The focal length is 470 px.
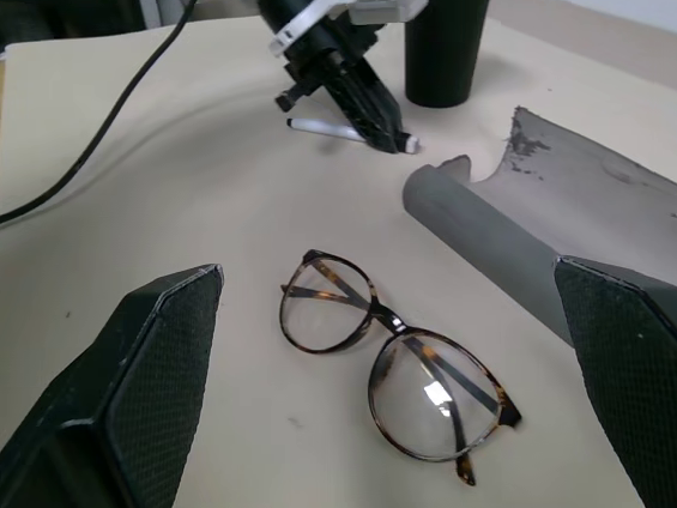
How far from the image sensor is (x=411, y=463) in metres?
0.178

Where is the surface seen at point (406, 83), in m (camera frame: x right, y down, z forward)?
(0.061, -0.154, 0.425)

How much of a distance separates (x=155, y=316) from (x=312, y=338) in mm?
159

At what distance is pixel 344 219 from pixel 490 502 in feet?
0.577

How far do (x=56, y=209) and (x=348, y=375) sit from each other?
229mm

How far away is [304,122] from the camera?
15.38 inches

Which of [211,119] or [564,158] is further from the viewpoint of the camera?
[211,119]

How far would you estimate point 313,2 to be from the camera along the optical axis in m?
0.298

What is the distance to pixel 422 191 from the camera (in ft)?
0.923

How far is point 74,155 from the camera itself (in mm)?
360

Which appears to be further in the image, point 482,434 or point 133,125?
point 133,125

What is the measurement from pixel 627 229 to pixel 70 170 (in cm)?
36.7

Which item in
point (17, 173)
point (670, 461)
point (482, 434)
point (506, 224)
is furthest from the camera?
point (17, 173)

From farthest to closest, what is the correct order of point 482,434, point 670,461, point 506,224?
point 506,224 → point 482,434 → point 670,461

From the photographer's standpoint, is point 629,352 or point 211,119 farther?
point 211,119

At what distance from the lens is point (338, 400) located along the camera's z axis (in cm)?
20.0

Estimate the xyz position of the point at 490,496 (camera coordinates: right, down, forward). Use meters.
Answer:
(0.054, 0.086, 0.168)

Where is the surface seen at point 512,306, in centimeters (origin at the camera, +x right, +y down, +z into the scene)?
(8.8, 2.6, 24.0)

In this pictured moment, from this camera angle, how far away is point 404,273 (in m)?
0.259

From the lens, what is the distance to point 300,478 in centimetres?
17.4

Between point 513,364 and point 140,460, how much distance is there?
7.23 inches

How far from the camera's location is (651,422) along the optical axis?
0.069 meters

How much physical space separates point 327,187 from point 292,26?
0.104 meters
